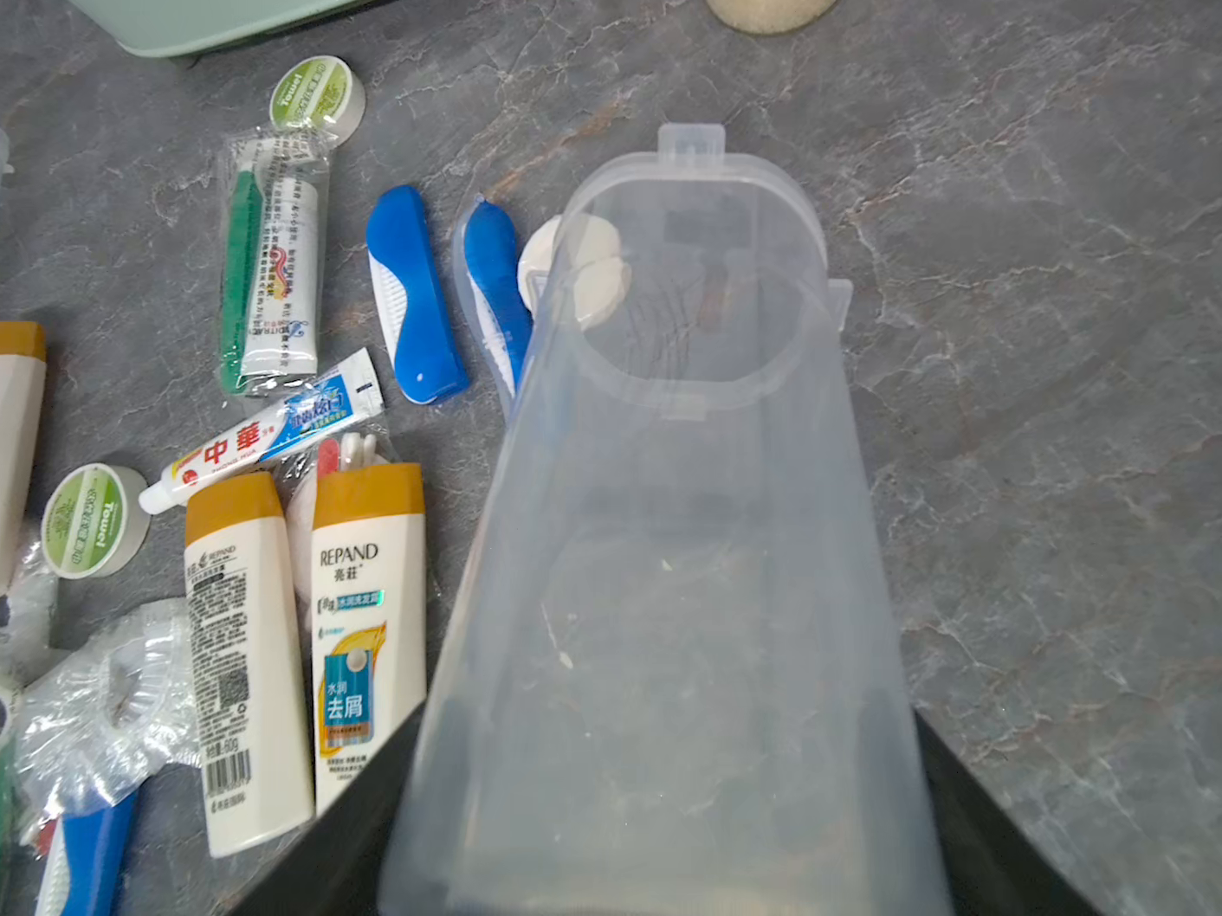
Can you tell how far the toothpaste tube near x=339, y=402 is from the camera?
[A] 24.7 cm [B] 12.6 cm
A
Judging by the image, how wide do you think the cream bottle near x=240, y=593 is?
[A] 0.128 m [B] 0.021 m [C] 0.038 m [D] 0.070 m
C
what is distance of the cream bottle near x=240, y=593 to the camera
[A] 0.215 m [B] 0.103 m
A
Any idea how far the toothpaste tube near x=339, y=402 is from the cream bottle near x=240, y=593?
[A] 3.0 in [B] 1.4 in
A
